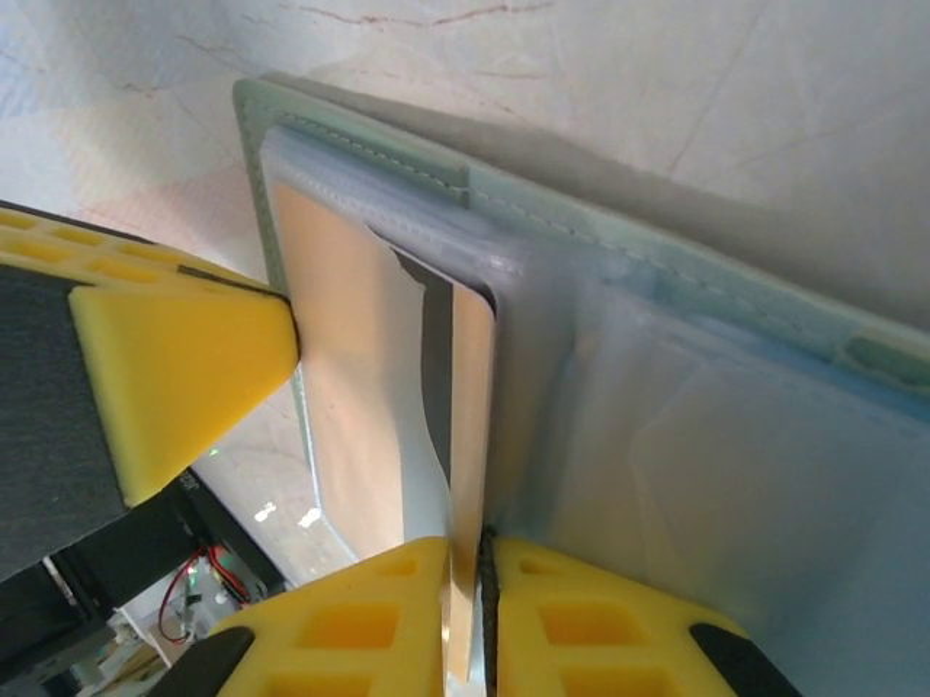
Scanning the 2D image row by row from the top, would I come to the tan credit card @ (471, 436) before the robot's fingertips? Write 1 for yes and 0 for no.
1
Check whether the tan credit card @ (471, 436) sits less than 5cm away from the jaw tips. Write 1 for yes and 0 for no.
1
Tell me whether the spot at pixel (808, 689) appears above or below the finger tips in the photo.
below
